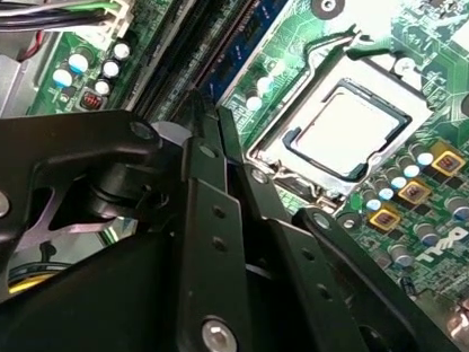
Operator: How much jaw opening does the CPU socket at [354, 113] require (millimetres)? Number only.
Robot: 67
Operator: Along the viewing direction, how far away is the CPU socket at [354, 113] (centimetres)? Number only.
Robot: 17.7
